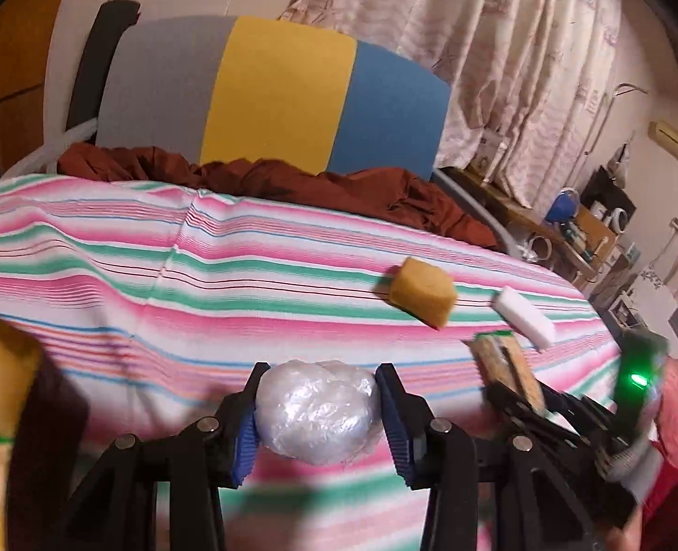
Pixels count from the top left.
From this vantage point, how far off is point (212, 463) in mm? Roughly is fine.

58mm.

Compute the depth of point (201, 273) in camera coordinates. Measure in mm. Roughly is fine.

216mm.

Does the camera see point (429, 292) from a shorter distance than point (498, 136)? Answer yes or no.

Yes.

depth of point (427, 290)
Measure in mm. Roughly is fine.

244mm.

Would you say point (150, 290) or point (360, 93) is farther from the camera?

Point (360, 93).

